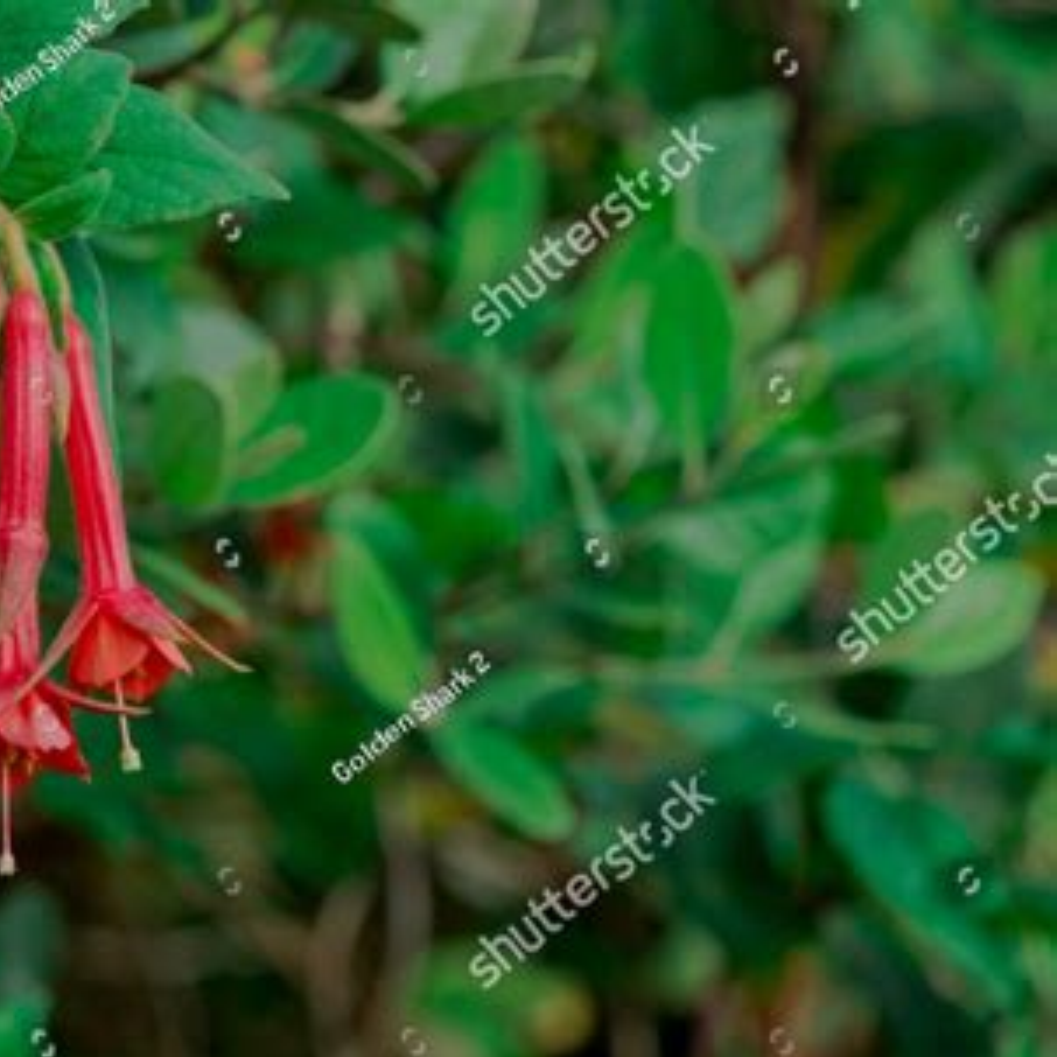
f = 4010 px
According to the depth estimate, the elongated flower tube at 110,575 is 55.4 centimetres from the camera.
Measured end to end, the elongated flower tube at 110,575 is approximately 6.3 centimetres.
